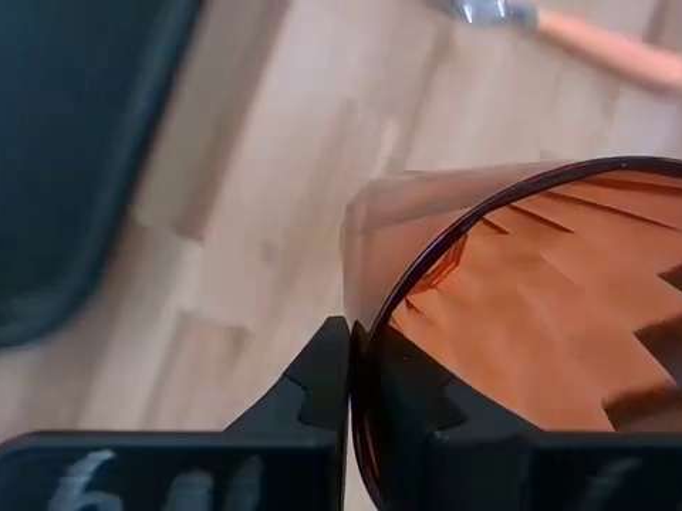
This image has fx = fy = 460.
1. Estimate the camera's range to the spot at (259,53). (Unit: inches)
about 10.7 inches
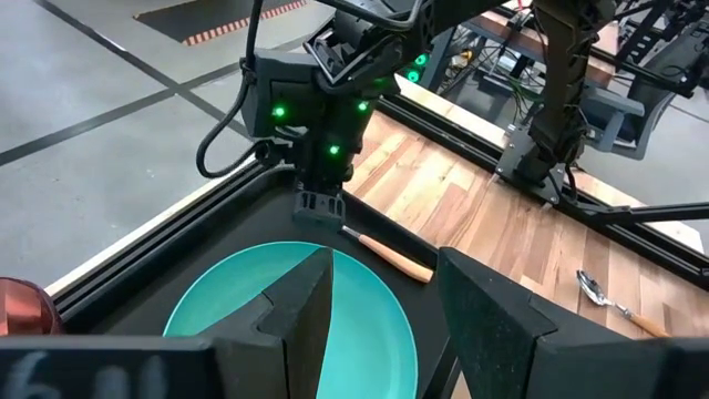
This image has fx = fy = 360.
2. Estimate the camera's range to the spot at (142,228). (Unit: inches)
about 17.0 inches
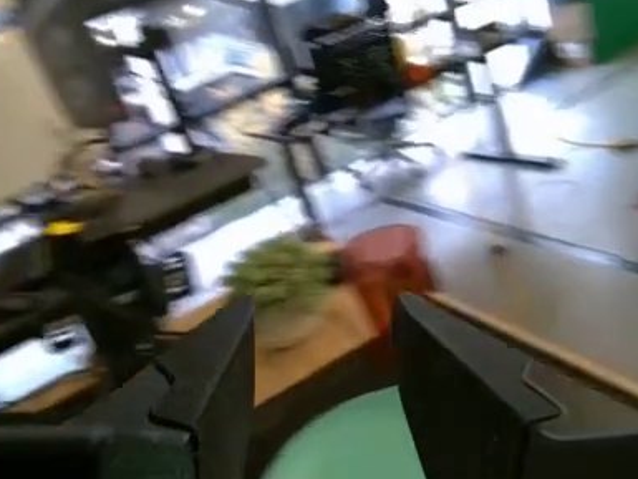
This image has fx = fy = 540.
3. Estimate the camera's range to the spot at (444,78). (Unit: inches)
about 118.2 inches
